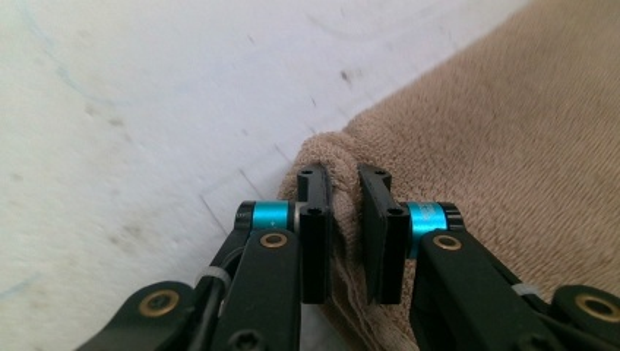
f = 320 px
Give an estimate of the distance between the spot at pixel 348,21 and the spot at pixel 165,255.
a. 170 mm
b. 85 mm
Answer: a
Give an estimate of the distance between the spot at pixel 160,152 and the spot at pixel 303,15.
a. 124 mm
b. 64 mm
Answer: a
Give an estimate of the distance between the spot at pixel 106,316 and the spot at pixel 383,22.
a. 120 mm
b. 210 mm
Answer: b
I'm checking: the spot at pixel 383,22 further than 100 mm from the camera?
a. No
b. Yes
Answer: b
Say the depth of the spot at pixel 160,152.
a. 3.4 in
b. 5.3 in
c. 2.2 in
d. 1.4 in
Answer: b
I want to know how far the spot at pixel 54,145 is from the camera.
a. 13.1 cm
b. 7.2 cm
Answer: a
